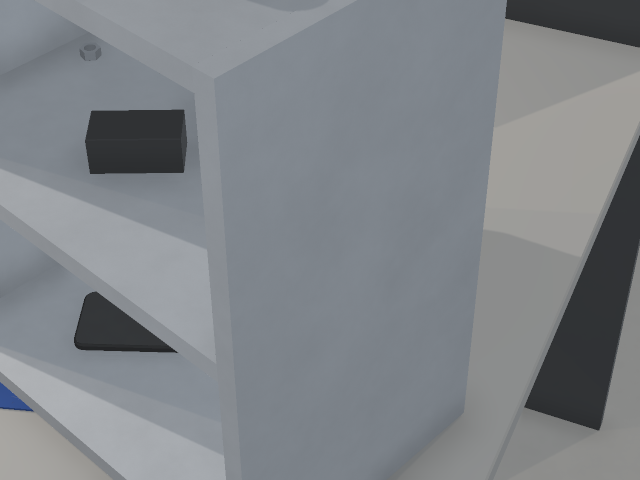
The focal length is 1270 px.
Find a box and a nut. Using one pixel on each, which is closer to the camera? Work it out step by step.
Box: pixel (136, 141), depth ≈ 96.6 cm
Nut: pixel (90, 51), depth ≈ 110.3 cm
Depths: 96.6 < 110.3
Closer: box
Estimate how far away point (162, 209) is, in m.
0.954
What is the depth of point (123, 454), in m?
1.071
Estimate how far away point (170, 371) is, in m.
1.143
